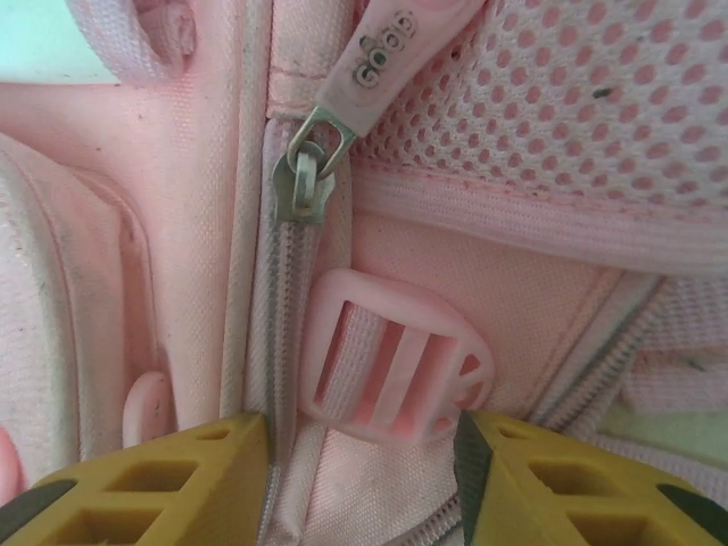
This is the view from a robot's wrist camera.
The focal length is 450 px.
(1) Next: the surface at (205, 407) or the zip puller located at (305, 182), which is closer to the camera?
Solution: The zip puller located at (305, 182) is closer.
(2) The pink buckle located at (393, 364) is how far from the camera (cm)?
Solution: Close to 8.9 cm.
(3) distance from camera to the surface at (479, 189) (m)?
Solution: Close to 0.085 m.
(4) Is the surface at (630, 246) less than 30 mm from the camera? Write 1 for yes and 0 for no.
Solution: 0
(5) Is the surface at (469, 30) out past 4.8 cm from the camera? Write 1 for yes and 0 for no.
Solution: 1
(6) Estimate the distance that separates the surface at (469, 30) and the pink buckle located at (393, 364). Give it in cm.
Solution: I'd say 6.2 cm.
